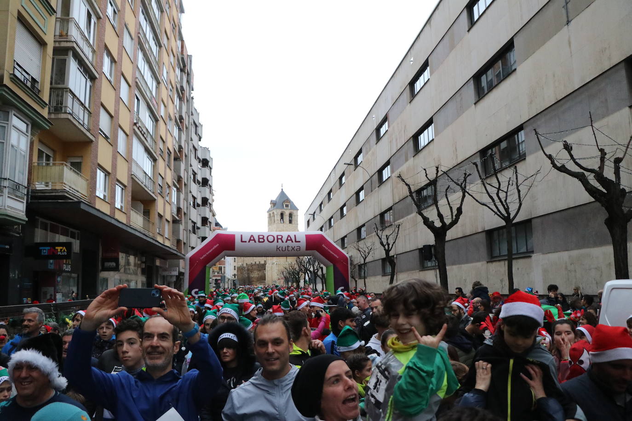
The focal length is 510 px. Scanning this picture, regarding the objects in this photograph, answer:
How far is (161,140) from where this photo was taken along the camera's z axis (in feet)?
122

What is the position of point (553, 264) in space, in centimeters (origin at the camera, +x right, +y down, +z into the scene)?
(786, 179, 1706)

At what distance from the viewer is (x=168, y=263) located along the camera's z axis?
145 feet

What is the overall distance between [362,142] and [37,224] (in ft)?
101

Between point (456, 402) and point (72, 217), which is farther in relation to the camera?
point (72, 217)

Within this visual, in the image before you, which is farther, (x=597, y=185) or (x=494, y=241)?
(x=494, y=241)

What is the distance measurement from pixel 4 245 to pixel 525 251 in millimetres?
17705

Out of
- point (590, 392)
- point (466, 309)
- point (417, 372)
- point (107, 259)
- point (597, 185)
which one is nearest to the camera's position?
point (417, 372)

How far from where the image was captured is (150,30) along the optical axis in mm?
33688

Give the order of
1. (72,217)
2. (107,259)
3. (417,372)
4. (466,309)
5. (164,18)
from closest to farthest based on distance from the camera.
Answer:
(417,372)
(466,309)
(72,217)
(107,259)
(164,18)

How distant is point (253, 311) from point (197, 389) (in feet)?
24.1

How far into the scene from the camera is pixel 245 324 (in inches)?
342

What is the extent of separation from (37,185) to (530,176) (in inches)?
679

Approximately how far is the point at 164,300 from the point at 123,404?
28.4 inches

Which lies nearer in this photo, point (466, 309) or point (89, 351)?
point (89, 351)

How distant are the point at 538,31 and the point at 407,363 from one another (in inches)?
718

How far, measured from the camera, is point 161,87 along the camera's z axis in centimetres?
3694

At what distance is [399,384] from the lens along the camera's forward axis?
2.33 metres

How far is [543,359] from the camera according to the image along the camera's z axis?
2.75m

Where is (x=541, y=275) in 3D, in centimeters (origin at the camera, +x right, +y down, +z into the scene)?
(777, 226, 1777)

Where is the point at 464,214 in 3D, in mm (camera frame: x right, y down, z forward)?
(6928, 204, 24031)

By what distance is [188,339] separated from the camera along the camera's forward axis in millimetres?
3258

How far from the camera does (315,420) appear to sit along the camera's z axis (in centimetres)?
254
